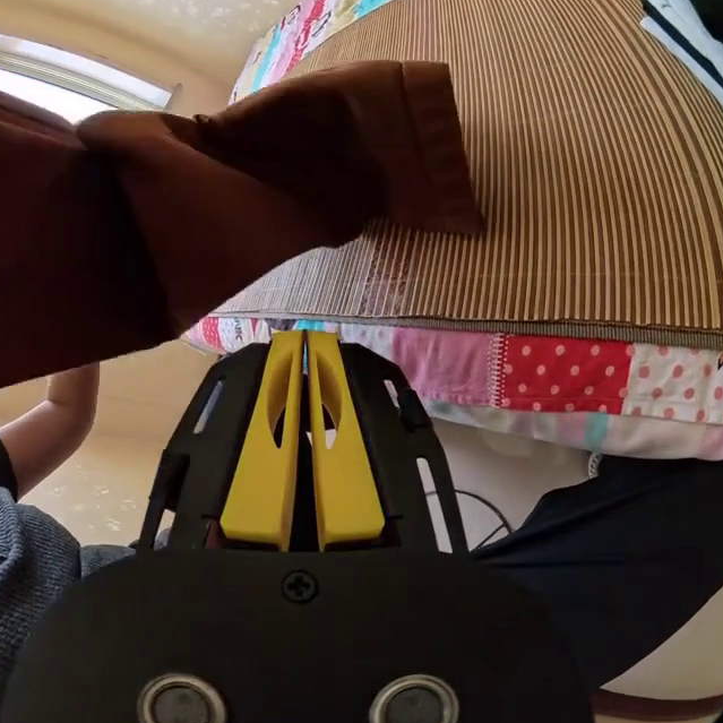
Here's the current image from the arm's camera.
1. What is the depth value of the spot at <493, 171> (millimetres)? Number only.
307
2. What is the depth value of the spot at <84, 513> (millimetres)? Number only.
809
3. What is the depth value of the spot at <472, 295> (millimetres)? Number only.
308
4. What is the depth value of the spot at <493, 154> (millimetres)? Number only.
308
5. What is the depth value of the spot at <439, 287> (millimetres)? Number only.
333
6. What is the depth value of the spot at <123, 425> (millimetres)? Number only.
1567
